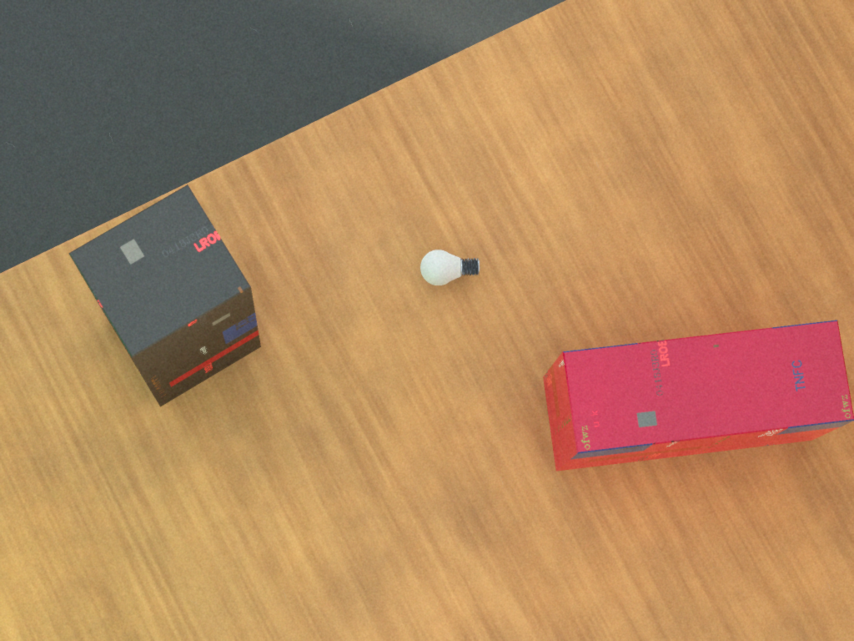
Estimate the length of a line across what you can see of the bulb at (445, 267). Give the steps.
Actual size ≈ 3.7 cm
Opposite edges: (420, 267), (479, 267)
Size in the image = 479 - 420 = 59 px
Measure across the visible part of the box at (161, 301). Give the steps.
Actual size ≈ 7.3 cm
Opposite edges: (114, 329), (233, 259)
Size in the image = √((233 - 114)² + (329 - 259)²) = 138 px
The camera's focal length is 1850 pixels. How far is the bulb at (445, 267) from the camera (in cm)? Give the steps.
Distance = focal length × actual size / size in the image = 1850 × 3.7 / 59 = 116.0 cm
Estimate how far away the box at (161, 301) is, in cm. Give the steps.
Distance = focal length × actual size / size in the image = 1850 × 7.3 / 138 = 97.9 cm
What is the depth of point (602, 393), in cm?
107.7
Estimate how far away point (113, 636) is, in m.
1.129
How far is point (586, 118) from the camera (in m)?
1.208
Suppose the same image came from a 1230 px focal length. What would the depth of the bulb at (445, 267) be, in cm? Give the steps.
Distance = focal length × actual size / size in the image = 1230 × 3.7 / 59 = 77.1 cm
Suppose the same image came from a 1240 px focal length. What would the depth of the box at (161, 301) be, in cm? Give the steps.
Distance = focal length × actual size / size in the image = 1240 × 7.3 / 138 = 65.6 cm
